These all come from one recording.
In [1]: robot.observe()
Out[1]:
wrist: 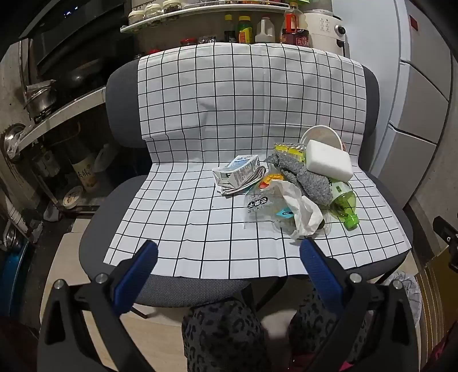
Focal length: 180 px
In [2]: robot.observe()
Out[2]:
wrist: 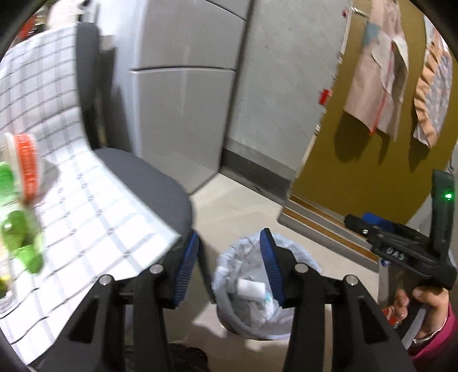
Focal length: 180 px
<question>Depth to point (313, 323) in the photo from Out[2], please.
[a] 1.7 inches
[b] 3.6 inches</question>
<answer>[a] 1.7 inches</answer>
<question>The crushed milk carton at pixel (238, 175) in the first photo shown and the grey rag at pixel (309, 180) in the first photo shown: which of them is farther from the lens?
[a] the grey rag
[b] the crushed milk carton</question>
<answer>[b] the crushed milk carton</answer>
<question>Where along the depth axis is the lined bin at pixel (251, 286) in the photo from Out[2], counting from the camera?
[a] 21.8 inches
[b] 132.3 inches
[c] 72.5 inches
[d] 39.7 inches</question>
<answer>[a] 21.8 inches</answer>
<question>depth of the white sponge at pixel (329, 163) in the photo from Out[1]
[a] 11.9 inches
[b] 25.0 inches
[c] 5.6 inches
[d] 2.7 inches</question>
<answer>[a] 11.9 inches</answer>
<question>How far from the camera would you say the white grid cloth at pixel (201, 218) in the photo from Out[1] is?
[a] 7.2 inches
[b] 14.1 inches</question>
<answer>[b] 14.1 inches</answer>
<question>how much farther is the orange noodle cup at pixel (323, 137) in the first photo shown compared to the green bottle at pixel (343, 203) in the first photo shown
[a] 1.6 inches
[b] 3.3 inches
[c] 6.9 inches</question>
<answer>[b] 3.3 inches</answer>
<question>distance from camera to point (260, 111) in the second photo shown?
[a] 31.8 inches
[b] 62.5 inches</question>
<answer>[a] 31.8 inches</answer>
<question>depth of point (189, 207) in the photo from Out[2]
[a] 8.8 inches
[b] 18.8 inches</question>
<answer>[a] 8.8 inches</answer>
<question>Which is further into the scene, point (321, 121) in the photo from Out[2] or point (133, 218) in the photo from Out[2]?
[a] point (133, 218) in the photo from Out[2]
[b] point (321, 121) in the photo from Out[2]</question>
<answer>[b] point (321, 121) in the photo from Out[2]</answer>
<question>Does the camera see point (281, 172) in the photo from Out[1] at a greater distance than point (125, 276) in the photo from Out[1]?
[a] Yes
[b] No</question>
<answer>[a] Yes</answer>
